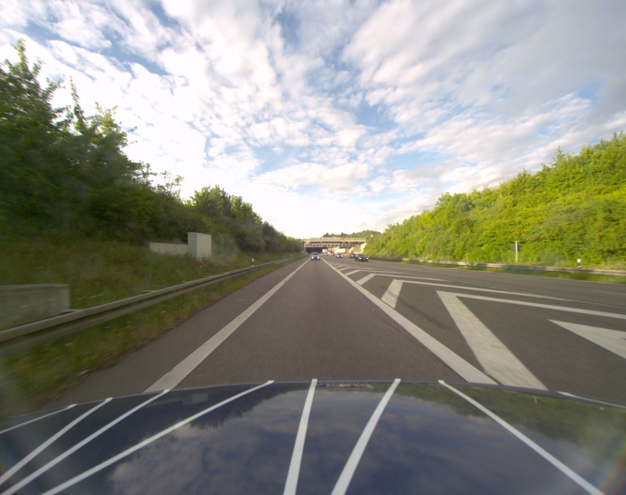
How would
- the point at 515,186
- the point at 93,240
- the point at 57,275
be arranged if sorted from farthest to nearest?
the point at 515,186 → the point at 93,240 → the point at 57,275

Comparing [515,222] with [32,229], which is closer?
[32,229]

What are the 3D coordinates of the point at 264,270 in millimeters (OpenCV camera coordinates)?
(-4126, 1991, 20747)

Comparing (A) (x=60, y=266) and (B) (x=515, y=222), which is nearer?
(A) (x=60, y=266)

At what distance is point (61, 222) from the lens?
1017cm

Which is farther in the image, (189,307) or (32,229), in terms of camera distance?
(32,229)

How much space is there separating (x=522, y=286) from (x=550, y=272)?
10621 millimetres

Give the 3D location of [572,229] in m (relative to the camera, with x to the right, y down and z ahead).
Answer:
(22.77, -1.50, 21.41)

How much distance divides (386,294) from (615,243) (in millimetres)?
22011

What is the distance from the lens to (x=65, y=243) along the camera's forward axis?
9.83 metres

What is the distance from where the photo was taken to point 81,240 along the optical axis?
1082 cm

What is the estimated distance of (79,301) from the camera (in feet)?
20.9

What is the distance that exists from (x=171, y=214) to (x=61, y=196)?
7.12 metres

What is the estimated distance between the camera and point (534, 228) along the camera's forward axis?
25.8 m

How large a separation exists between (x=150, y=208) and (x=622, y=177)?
44.2 meters

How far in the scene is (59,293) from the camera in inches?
213

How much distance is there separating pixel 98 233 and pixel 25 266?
5.72 metres

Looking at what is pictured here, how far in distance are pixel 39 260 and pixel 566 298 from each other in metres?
17.8

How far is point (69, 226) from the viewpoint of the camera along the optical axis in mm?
10523

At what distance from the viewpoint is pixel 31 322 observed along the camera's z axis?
15.8ft

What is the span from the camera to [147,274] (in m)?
9.79

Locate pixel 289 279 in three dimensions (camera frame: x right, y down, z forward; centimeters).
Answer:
(-150, 210, 1582)

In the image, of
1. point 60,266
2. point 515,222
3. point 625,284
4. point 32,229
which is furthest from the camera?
point 515,222
